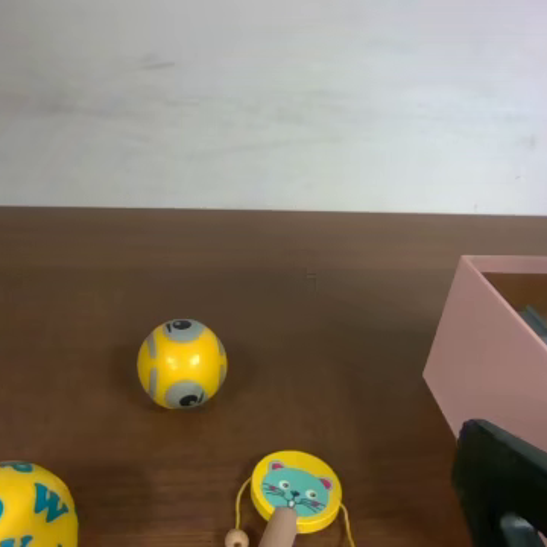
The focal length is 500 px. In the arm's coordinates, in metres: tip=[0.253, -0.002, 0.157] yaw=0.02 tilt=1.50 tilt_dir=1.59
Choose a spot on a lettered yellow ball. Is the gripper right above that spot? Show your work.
Lettered yellow ball: at (29, 518)
Where the gripper would land: below the picture
Gap right in the picture ~ -0.073 m
Gap up in the picture ~ 0.055 m
Picture right, in the arm's axes = (cos(yaw), sin(yaw)) = (cos(0.02), sin(0.02)) = (1.000, 0.020)
Picture up, in the arm's axes = (-sin(yaw), cos(yaw)) = (-0.020, 1.000)
Move = gap right * picture right + gap up * picture up = -0.073 * (1.000, 0.020) + 0.055 * (-0.020, 1.000) = (-0.074, 0.054) m
Target = tip + move = (0.253, -0.002) + (-0.074, 0.054) = (0.179, 0.052) m
Distance to move = sqrt((-0.074)**2 + 0.054**2) = 0.092 m
Lined up (within 0.02 m)? 0.092 >= 0.02, so no
